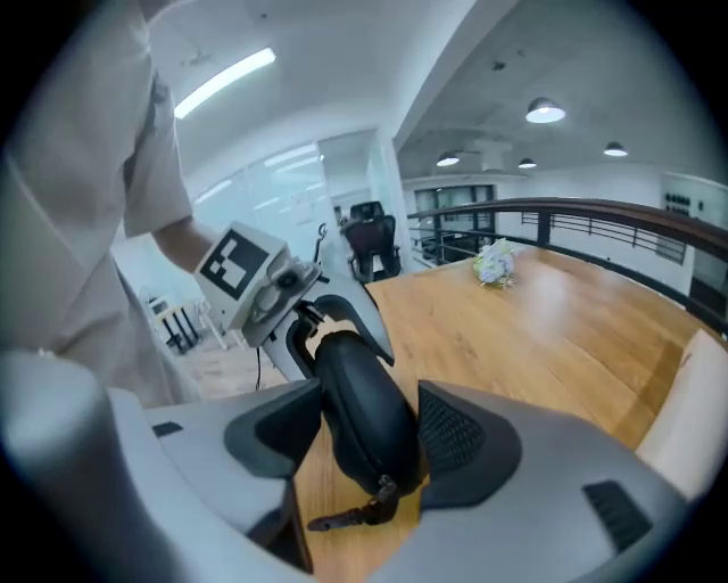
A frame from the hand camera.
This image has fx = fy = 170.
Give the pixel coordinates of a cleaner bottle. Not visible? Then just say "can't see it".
can't see it
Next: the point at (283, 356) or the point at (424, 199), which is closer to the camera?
point at (283, 356)
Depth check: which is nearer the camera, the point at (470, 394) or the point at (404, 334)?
point at (470, 394)
